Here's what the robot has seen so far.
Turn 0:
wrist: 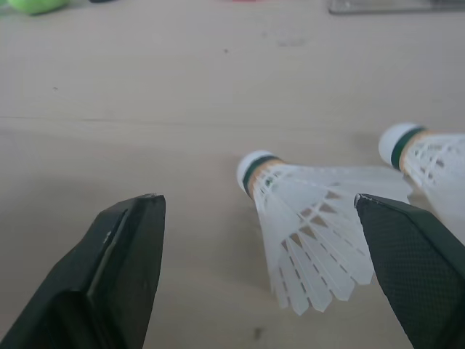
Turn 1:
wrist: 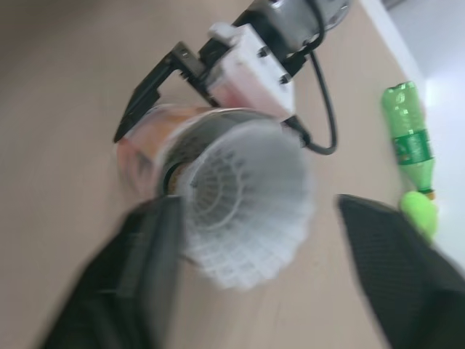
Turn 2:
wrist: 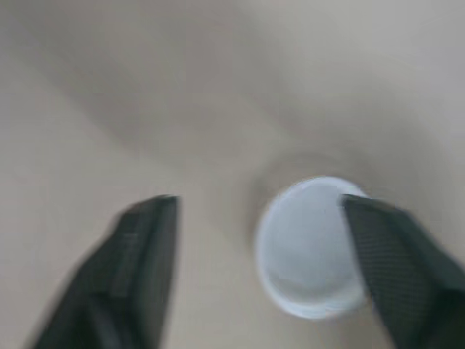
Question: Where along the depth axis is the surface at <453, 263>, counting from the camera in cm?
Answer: 6.2 cm.

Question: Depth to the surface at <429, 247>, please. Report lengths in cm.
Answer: 6.5 cm.

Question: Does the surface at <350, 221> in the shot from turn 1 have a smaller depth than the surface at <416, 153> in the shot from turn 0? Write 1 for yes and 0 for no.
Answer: 1

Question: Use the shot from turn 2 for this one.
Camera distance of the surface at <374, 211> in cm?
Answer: 8.1 cm.

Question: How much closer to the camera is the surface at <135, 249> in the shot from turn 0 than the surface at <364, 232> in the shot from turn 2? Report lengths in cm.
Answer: 2.0 cm.

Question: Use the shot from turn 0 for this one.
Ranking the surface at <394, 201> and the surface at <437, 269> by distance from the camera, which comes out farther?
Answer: The surface at <394, 201>.

